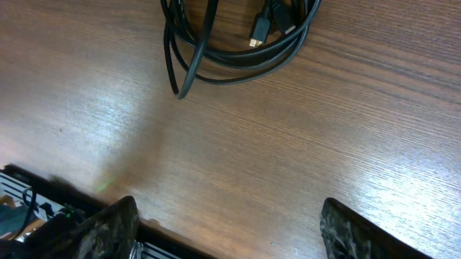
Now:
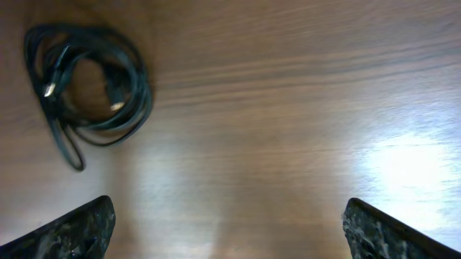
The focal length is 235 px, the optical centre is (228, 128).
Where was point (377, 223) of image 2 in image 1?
on the gripper
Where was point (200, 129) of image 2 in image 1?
[327, 108]
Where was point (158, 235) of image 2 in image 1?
[195, 195]
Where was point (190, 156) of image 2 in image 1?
[293, 132]
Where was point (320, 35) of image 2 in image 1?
out of view
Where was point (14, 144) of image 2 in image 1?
[88, 34]
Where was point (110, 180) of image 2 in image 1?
[179, 118]
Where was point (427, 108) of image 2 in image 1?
out of view
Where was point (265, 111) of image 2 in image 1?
[417, 121]
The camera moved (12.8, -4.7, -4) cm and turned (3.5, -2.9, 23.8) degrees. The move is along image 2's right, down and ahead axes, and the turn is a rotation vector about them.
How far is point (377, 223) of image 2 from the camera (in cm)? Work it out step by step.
In image 1: it moves with the camera, so can't triangulate
Depth ≈ 7.5 cm
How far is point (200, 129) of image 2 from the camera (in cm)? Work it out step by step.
In image 1: (327, 108)
Lens distortion: small
Without the rotation = (327, 108) rotated by (-3.5, 2.9, -23.8) degrees = (326, 81)
Shift in x = 326 - 200 = 126 px
Pixels from centre = 326 - 228 = 98 px
Depth = (focal length * move right - pixels from centre * move ahead) / shift = (235 * 12.8 - 98 * (-4)) / 126 = (3008 - (-392)) / 126 = 3400 / 126 = 27.0 cm
